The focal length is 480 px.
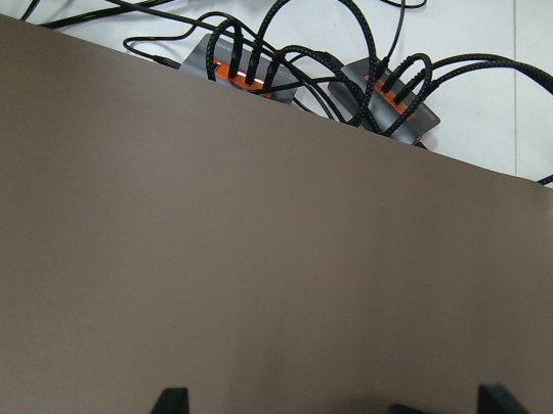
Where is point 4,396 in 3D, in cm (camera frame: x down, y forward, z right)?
(9.2, 23.3, -13.2)

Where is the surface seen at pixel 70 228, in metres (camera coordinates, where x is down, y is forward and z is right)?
(0.013, 0.281, -0.120)

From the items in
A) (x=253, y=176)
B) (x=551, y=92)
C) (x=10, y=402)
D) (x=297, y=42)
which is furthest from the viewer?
(x=297, y=42)

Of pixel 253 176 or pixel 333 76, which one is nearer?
pixel 253 176

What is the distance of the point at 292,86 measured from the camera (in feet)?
1.358

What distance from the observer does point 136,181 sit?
0.303 meters

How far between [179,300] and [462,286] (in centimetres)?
18.2

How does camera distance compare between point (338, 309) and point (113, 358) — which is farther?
point (338, 309)

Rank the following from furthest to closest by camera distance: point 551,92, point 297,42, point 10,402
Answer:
point 297,42 > point 551,92 > point 10,402

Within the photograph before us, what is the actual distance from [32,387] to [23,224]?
0.093 metres

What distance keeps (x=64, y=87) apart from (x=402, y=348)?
0.278 meters

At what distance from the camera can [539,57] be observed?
556 millimetres

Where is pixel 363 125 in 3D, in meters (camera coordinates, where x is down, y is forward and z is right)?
(-0.073, 0.426, 0.077)

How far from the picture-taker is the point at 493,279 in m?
0.317

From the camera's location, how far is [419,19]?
0.540 m

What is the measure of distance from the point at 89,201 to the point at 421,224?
215mm

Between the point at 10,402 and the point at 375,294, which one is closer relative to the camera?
the point at 10,402

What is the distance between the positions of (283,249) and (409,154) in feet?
0.406

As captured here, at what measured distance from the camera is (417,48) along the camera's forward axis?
51.6 cm

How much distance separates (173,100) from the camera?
0.335 metres

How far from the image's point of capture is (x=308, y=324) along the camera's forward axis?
279 mm

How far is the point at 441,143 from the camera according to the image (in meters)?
0.471

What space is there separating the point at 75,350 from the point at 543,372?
0.279 m
